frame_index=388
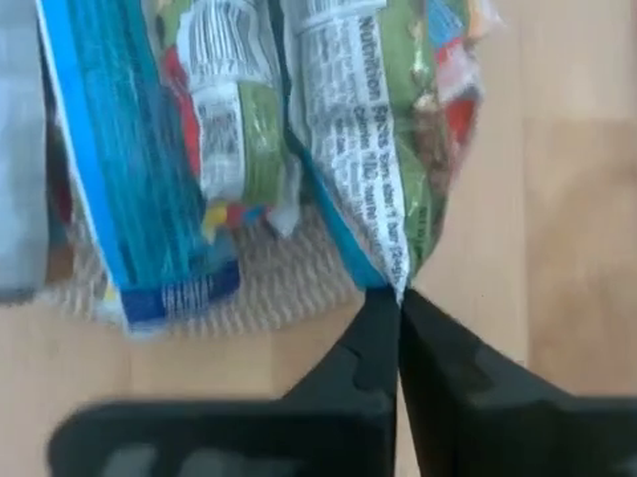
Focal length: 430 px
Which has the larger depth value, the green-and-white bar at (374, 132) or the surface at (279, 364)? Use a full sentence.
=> Between the surface at (279, 364) and the green-and-white bar at (374, 132), the one that lies farther from the camera is the surface at (279, 364).
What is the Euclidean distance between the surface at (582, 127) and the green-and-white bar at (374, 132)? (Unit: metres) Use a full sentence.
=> From the surface at (582, 127) to the green-and-white bar at (374, 132) it is 0.109 metres.
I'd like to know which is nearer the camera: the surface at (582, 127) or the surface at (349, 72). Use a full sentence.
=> Of the surface at (582, 127) and the surface at (349, 72), the lower depth value goes to the surface at (349, 72).
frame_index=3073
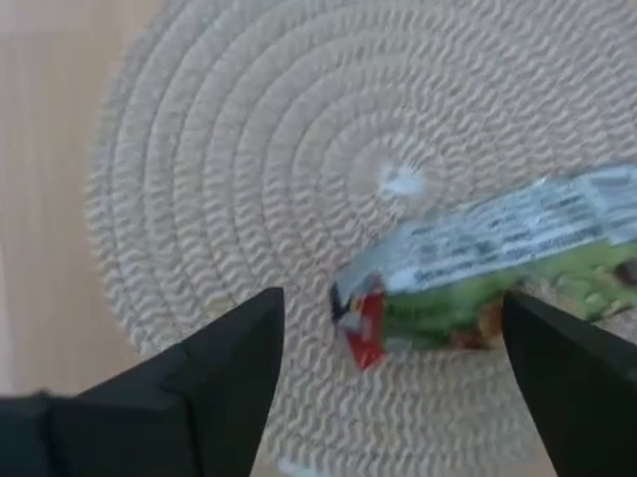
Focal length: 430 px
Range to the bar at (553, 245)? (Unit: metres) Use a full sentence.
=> The image puts the bar at (553, 245) at a depth of 0.118 metres.
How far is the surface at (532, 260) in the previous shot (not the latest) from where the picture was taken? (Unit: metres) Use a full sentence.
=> The estimated depth of the surface at (532, 260) in the previous shot (not the latest) from the camera is 0.156 metres.
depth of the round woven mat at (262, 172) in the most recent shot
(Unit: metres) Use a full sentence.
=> The round woven mat at (262, 172) in the most recent shot has a depth from the camera of 0.149 metres.
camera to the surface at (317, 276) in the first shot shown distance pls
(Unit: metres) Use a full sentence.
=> Measured from the camera, the surface at (317, 276) in the first shot shown is 0.148 metres away.
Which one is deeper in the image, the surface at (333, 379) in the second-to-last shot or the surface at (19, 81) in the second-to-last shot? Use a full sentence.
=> As for the surface at (19, 81) in the second-to-last shot and the surface at (333, 379) in the second-to-last shot, the farther away is the surface at (19, 81) in the second-to-last shot.
